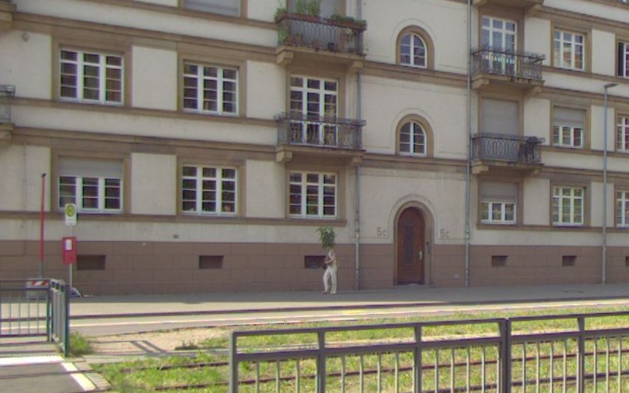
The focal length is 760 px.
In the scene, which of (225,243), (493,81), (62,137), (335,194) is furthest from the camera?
(493,81)

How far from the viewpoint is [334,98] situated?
27297 millimetres

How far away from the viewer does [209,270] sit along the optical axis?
25158 mm

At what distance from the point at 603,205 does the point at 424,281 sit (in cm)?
1044

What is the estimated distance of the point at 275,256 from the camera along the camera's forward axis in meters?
26.0

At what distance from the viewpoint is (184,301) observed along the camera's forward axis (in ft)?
65.4

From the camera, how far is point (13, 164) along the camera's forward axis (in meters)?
23.2

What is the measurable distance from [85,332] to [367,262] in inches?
618

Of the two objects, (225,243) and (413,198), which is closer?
(225,243)

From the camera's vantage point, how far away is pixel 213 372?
894 centimetres

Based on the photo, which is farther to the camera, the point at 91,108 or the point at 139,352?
the point at 91,108

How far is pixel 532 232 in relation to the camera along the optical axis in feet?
99.5

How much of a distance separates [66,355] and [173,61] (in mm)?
16240

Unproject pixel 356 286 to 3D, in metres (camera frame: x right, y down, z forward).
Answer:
(1.39, 2.79, 24.56)

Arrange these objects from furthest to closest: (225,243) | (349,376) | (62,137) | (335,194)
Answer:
(335,194) > (225,243) > (62,137) > (349,376)

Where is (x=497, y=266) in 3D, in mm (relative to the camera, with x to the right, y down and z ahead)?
(7308, 2640, 29589)

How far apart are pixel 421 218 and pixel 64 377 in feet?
69.2

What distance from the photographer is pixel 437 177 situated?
2863cm

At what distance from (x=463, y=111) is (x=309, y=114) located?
635 centimetres

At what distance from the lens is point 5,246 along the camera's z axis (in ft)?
75.2

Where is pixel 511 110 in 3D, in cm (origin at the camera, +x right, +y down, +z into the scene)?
(800, -335, 3033)

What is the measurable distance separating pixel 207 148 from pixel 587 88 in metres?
16.6
